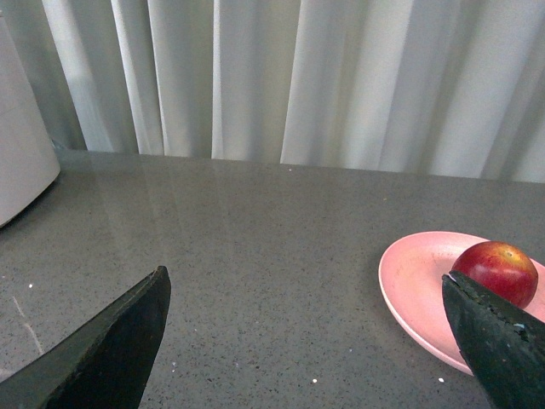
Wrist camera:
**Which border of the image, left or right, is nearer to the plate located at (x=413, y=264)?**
right

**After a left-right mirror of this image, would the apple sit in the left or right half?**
left

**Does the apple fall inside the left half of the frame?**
no

